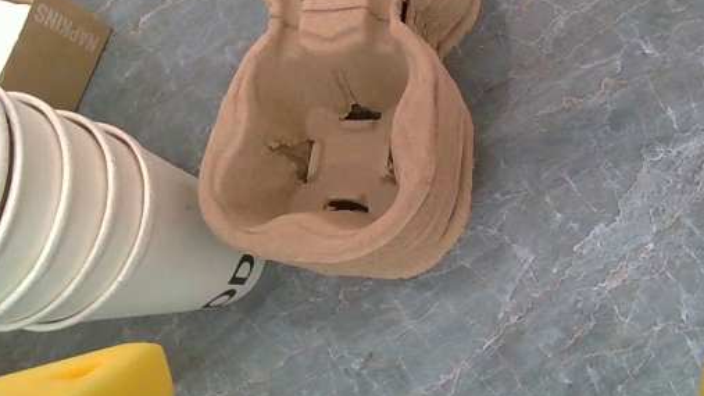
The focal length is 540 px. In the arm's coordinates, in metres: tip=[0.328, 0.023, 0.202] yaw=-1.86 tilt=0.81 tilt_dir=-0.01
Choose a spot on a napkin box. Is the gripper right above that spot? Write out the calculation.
Napkin box: pixel (39, 43)
Where the gripper would land: (544, 350)
Error right in the picture: about -0.312 m
Error up in the picture: about 0.193 m
Picture right, in the arm's axes = (cos(yaw), sin(yaw)) = (cos(-1.86), sin(-1.86)) = (-0.285, -0.958)
Picture up, in the arm's axes = (-sin(yaw), cos(yaw)) = (0.958, -0.285)
Move = error right * picture right + error up * picture up = -0.312 * (-0.285, -0.958) + 0.193 * (0.958, -0.285) = (0.274, 0.244) m
Goal = tip + move = (0.328, 0.023) + (0.274, 0.244) = (0.602, 0.267) m
Length of the move = sqrt(0.274^2 + 0.244^2) = 0.367 m
Lined up (within 0.02 m)? 0.367 >= 0.02, so no
